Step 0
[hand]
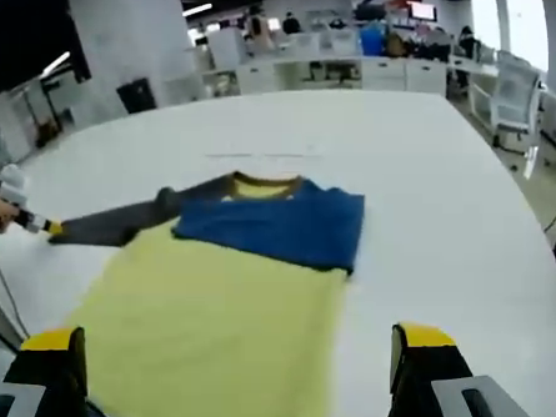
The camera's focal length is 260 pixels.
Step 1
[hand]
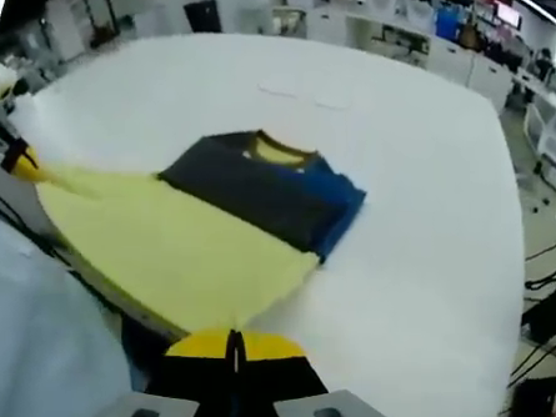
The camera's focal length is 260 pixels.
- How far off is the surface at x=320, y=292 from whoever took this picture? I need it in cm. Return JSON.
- {"estimate_cm": 32}
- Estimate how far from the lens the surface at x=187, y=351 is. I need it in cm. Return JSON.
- {"estimate_cm": 8}
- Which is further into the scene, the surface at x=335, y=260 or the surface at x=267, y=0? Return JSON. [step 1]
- {"estimate": "surface at x=267, y=0"}
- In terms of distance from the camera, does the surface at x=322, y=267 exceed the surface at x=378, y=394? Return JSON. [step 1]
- {"estimate": true}
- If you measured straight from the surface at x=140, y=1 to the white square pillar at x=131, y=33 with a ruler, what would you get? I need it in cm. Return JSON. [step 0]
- {"estimate_cm": 44}
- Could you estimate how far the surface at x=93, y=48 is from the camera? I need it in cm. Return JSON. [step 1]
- {"estimate_cm": 418}
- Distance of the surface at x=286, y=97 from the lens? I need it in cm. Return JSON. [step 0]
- {"estimate_cm": 99}
